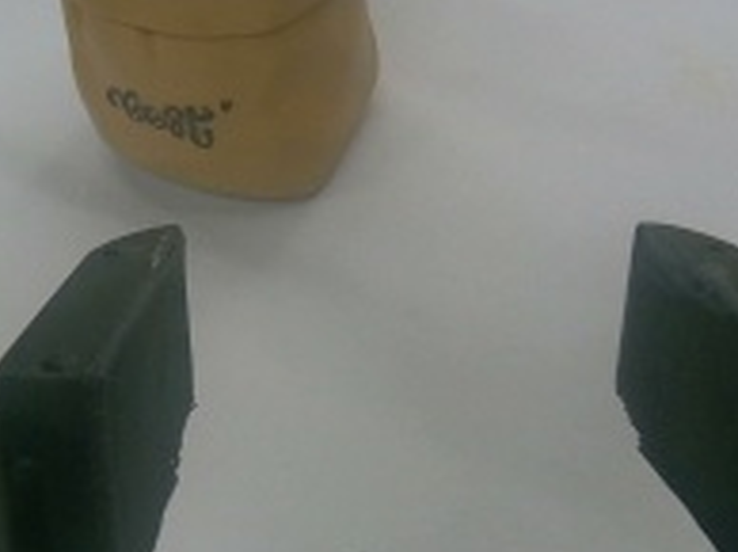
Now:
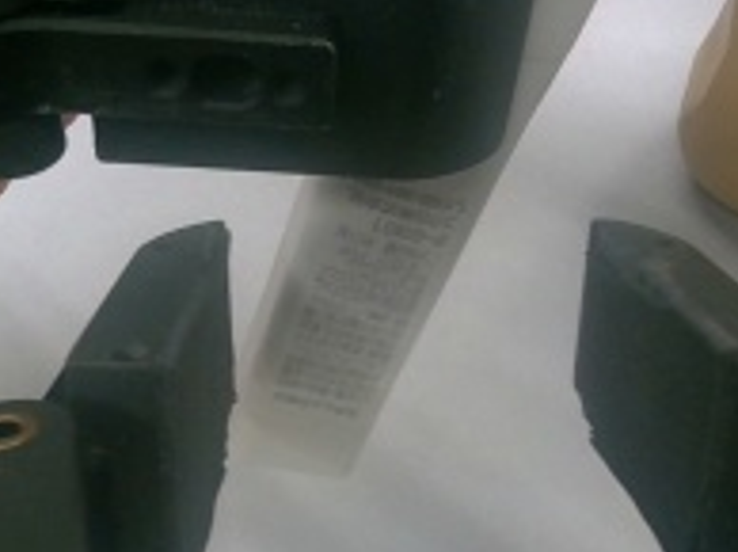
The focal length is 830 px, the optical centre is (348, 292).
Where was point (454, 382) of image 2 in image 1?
out of view
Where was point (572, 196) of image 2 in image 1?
[26, 166]
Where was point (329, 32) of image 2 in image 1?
moved
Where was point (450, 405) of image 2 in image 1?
out of view
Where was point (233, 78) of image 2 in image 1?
moved
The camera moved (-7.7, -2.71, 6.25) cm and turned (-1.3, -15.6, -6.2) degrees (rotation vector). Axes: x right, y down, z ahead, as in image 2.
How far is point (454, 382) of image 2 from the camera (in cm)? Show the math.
Same point in image 1: out of view, so can't triangulate
Depth by eye ~ 18.1 cm
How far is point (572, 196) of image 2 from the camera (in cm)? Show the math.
Same point in image 1: (26, 166)
Lens distortion: small
Without the rotation = (26, 166) rotated by (1.3, 15.6, 6.2) degrees = (281, 135)
Parallax in x = 281 - 572 = -291 px
Pixels from centre = 281 - 348 = -67 px
Depth = (focal length * move right - pixels from centre * move ahead) / parallax = (830 * (-7.7) - (-67) * 6.25) / (-291) = (-6391 - (-418.75)) / (-291) = -5972.25 / (-291) = 20.5 cm
